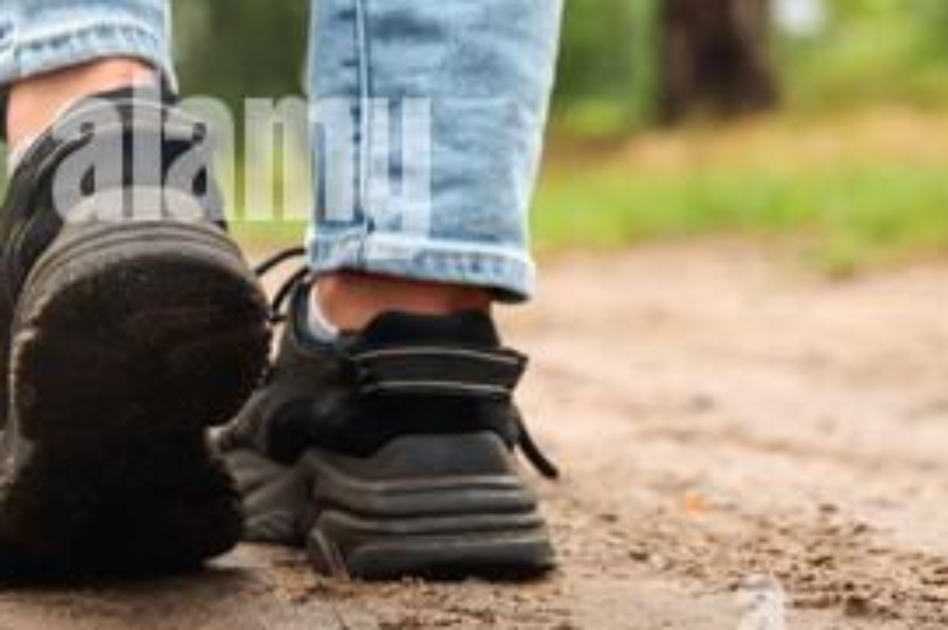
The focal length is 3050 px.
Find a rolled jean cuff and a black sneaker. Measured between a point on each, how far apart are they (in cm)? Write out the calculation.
Rolled jean cuff: pixel (425, 260), depth ≈ 130.2 cm
Black sneaker: pixel (106, 351), depth ≈ 120.4 cm
Gap in the image plane ≈ 13.6 cm
Depth gap = 130.2 − 120.4 = 9.8 cm
Total distance = √(gap in the image plane² + depth gap²) = √(13.6² + 9.8²) = 16.8 cm
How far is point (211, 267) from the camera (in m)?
1.20
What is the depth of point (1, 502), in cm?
125.3
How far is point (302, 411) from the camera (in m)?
1.38
